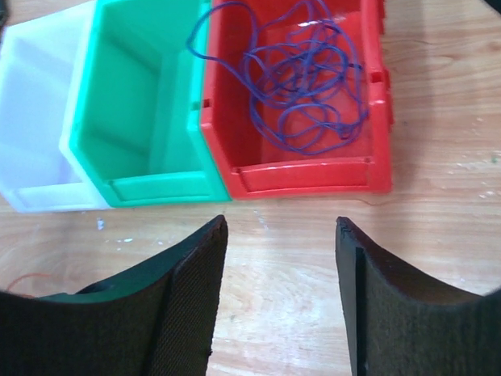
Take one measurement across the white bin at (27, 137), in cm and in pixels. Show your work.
Real size ≈ 18.4 cm
Edges: (29, 21), (42, 211)
Size in the image = sqrt((42 - 29)^2 + (211 - 21)^2) = 190 px
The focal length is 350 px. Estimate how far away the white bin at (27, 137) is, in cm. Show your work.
Distance from the camera = focal length * real size / size in the image = 350 * 18.4 / 190 = 33.9 cm
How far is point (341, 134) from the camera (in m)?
0.28
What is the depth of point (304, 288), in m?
0.26
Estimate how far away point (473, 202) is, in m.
0.24
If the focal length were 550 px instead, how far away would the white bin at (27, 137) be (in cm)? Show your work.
Distance from the camera = focal length * real size / size in the image = 550 * 18.4 / 190 = 53.3 cm
